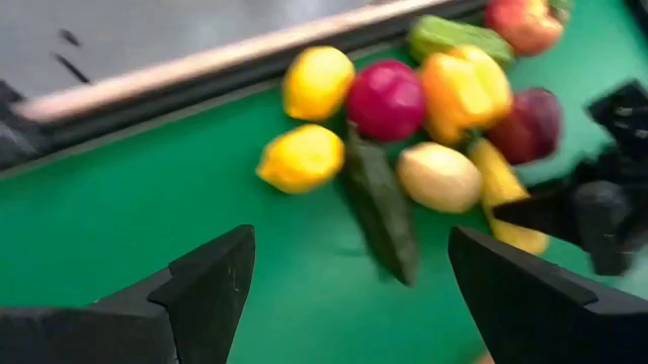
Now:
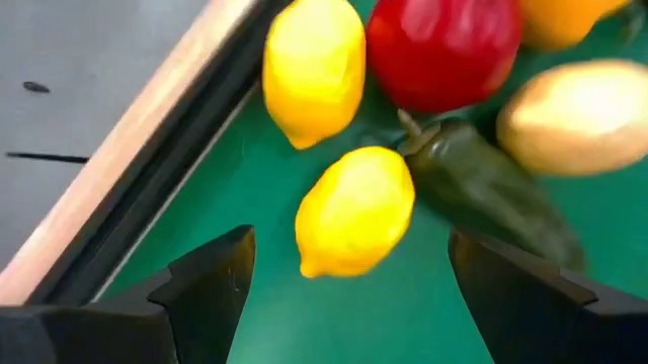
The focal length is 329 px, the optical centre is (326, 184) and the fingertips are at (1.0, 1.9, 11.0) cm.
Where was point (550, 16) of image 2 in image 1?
[438, 116]
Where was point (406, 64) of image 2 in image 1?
[365, 100]
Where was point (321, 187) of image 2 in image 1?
[294, 132]
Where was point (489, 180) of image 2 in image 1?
[383, 182]
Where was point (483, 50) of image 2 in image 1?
[403, 110]
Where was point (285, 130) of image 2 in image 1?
[285, 102]
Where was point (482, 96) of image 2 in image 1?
[394, 136]
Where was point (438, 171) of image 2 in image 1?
[358, 160]
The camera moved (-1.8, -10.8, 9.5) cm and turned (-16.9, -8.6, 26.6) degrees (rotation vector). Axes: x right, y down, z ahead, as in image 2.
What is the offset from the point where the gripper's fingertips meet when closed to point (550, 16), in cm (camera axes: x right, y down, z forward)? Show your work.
Same point in image 1: (438, 116)
Lens distortion: small
With the camera's turn undone = (438, 116) rotated by (16.9, 8.6, -26.6) degrees = (438, -68)
Shift in x = 438 - 550 = -112 px
Pixels from centre = 438 - 326 = 112 px
Depth = (focal length × move right - pixels from centre × move ahead) / shift = (329 × (-1.8) - 112 × 9.5) / (-112) = (-592.2 - 1064) / (-112) = -1656.2 / (-112) = 14.8 cm
Right of the camera ≈ 10.3 cm
Down from the camera ≈ -7.7 cm
Offset = (right, down, depth) - fingertips = (10.3, -7.7, 14.8) - (1.0, 1.9, 11.0) = (9.3, -9.6, 3.8) cm
Between the fingers? no
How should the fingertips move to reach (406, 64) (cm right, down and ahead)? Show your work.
Same point in image 1: (365, 100)
Lens distortion: small
With the camera's turn undone = (365, 100) rotated by (16.9, 8.6, -26.6) degrees = (350, -38)
Shift in y = -38 - 64 = -102 px
Pixels from centre = -38 - 184 = -222 px
Depth = (focal length × move down - pixels from centre × move ahead) / shift = (329 × (-10.8) - (-222) × 9.5) / (-102) = (-3553.2 - (-2109)) / (-102) = -1444.2 / (-102) = 14.2 cm
Right of the camera = (x - centre x) × depth / focal length = (406 - 326) × 14.2 / 329 = 3.5 cm
Down from the camera = (y - centre y) × depth / focal length = (64 - 184) × 14.2 / 329 = -5.2 cm
Offset = (right, down, depth) - fingertips = (3.5, -5.2, 14.2) - (1.0, 1.9, 11.0) = (2.5, -7.1, 3.2) cm
Between the fingers? no
